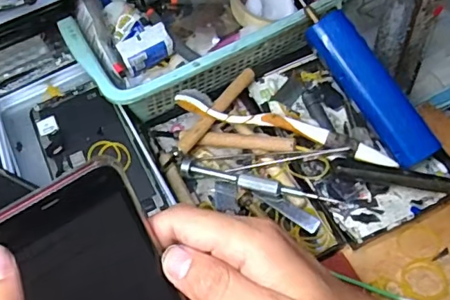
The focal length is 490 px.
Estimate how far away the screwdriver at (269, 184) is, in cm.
38.4
